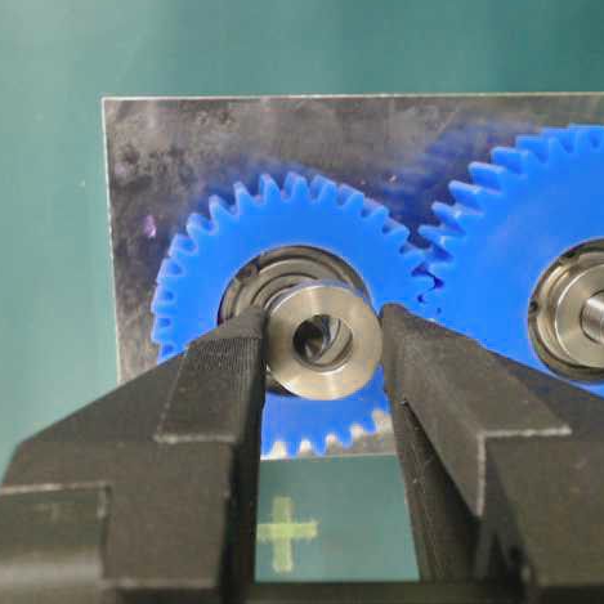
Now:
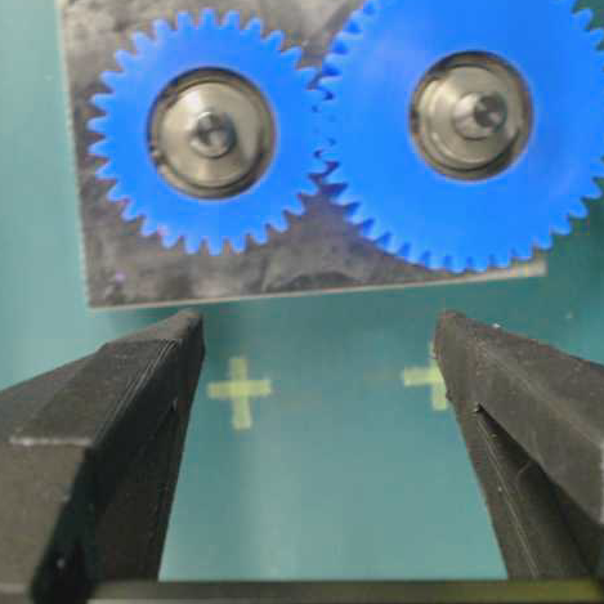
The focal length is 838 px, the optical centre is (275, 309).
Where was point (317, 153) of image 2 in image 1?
hidden
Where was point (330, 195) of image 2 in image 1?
hidden
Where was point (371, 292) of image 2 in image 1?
hidden
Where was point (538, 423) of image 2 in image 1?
on the gripper
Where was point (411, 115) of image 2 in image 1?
[532, 304]
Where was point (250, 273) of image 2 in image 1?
hidden
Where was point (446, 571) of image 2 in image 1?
out of view
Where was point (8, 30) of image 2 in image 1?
[34, 130]
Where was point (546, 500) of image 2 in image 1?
on the gripper
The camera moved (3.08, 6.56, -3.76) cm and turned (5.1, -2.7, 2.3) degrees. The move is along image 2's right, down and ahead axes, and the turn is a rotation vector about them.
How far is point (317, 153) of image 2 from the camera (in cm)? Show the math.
In image 1: hidden, so can't triangulate
Depth by eye ≈ 22.5 cm
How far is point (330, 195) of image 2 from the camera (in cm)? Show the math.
In image 1: hidden, so can't triangulate
Depth by eye ≈ 26.3 cm
